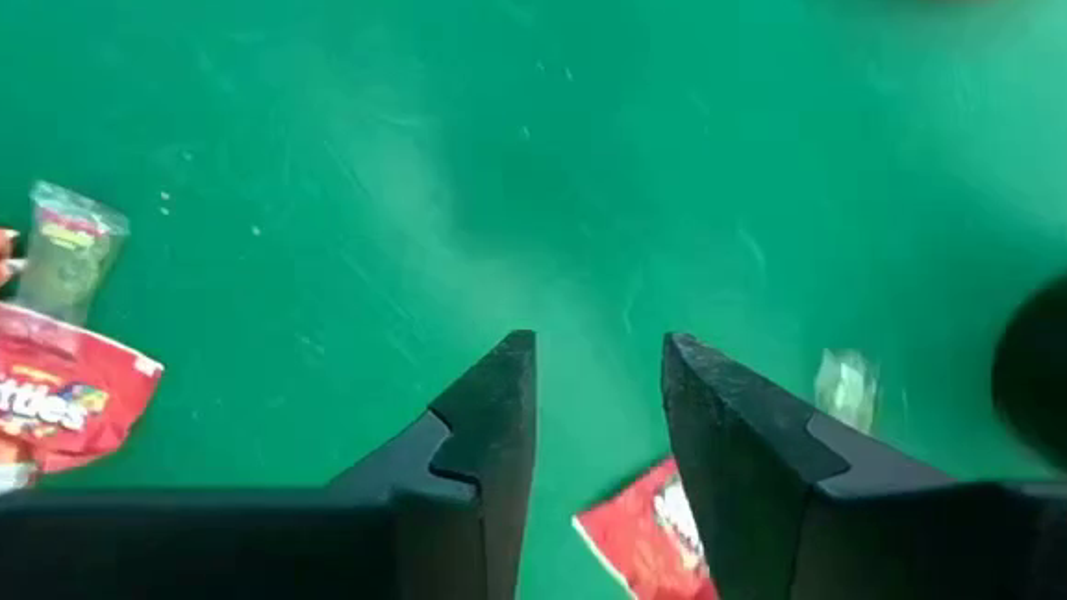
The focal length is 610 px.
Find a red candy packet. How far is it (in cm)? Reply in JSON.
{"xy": [62, 386], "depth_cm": 27.4}
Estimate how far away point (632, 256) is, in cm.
28.1
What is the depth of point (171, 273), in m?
0.277
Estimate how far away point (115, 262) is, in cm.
27.6
